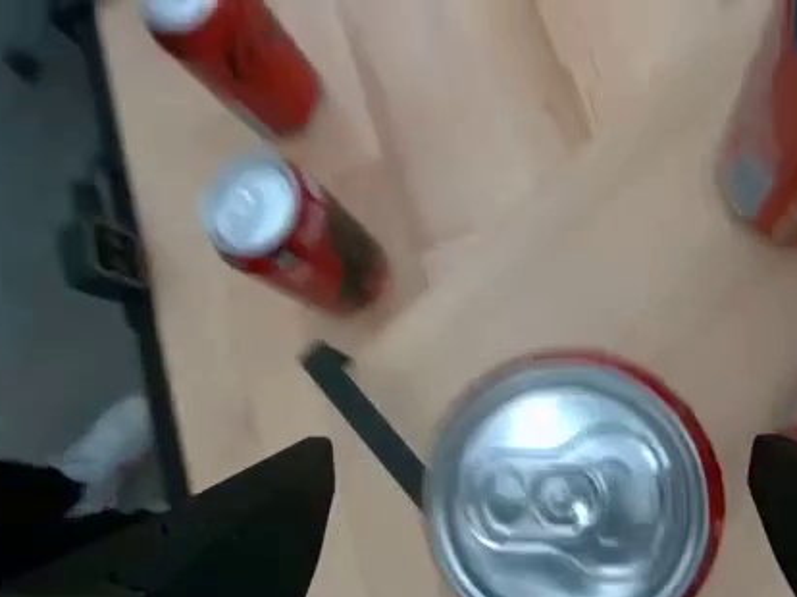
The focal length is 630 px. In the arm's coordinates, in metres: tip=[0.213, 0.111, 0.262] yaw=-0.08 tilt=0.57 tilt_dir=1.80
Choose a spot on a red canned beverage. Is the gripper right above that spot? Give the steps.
Red canned beverage: pixel (228, 39)
Spot straight below the gripper: (597, 464)
Error right in the picture ~ -0.198 m
Error up in the picture ~ 0.239 m
Picture right, in the arm's axes = (cos(yaw), sin(yaw)) = (cos(-0.08), sin(-0.08)) = (0.997, -0.080)
Picture up, in the arm's axes = (-sin(yaw), cos(yaw)) = (0.080, 0.997)
Move = error right * picture right + error up * picture up = -0.198 * (0.997, -0.080) + 0.239 * (0.080, 0.997) = (-0.178, 0.254) m
New position = tip + move = (0.213, 0.111) + (-0.178, 0.254) = (0.035, 0.365) m
Length of the move = sqrt((-0.178)**2 + 0.254**2) = 0.310 m
Lined up (within 0.02 m)? 0.310 >= 0.02, so no
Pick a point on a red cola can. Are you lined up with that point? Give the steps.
Red cola can: pixel (287, 233)
Spot straight below the gripper: (597, 464)
Error right in the picture ~ -0.144 m
Error up in the picture ~ 0.112 m
Picture right, in the arm's axes = (cos(yaw), sin(yaw)) = (cos(-0.08), sin(-0.08)) = (0.997, -0.080)
Picture up, in the arm's axes = (-sin(yaw), cos(yaw)) = (0.080, 0.997)
Move = error right * picture right + error up * picture up = -0.144 * (0.997, -0.080) + 0.112 * (0.080, 0.997) = (-0.135, 0.123) m
New position = tip + move = (0.213, 0.111) + (-0.135, 0.123) = (0.078, 0.234) m
Length of the move = sqrt((-0.135)**2 + 0.123**2) = 0.183 m
Lined up (within 0.02 m)? 0.183 >= 0.02, so no
